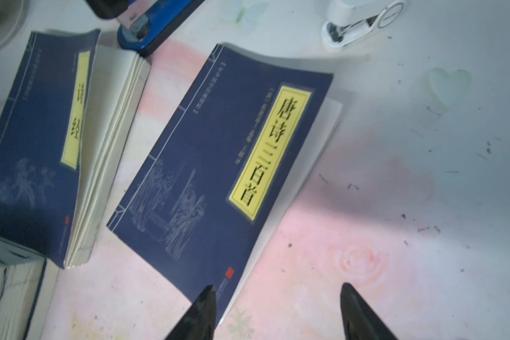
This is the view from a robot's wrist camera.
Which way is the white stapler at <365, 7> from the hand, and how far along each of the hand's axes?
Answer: Right: 2.8 inches, then up: 4.8 inches, then forward: 5.1 inches.
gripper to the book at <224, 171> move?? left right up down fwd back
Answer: Left: 1.6 inches, then up: 0.3 inches, then forward: 3.9 inches.
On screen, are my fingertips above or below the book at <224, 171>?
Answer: Below.
